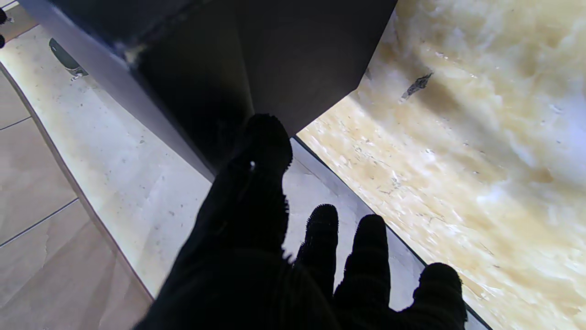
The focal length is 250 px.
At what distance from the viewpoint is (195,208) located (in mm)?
397

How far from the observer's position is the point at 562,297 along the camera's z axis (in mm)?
209

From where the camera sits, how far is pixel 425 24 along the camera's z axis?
0.522ft

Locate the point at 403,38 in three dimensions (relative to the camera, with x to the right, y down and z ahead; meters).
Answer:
(0.080, -0.092, 0.176)

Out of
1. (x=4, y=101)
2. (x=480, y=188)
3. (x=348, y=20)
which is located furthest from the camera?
(x=4, y=101)

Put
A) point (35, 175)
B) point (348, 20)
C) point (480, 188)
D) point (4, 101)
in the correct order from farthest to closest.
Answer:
point (4, 101) > point (35, 175) > point (480, 188) > point (348, 20)

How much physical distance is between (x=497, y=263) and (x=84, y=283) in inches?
19.24

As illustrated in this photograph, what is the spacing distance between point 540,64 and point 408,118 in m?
0.097

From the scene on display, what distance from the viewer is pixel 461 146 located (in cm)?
19.6

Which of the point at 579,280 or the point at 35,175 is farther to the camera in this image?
the point at 35,175

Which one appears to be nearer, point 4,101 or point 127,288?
point 127,288

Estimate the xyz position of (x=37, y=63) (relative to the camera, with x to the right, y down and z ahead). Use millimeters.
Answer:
(-527, -220, 511)

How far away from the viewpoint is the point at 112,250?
35.1 centimetres

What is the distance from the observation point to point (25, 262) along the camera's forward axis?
0.332 metres

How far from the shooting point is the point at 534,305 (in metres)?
0.242

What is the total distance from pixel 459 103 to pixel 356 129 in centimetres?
12.3

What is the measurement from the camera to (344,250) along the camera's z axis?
0.411 metres

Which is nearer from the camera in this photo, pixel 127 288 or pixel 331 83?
pixel 331 83

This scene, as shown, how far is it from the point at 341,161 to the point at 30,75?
0.641 meters

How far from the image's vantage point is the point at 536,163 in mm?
160

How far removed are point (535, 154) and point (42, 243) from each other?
0.551m

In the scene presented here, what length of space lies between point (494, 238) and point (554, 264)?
0.042m

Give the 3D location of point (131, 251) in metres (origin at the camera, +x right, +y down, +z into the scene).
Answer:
(-0.226, 0.117, 0.353)
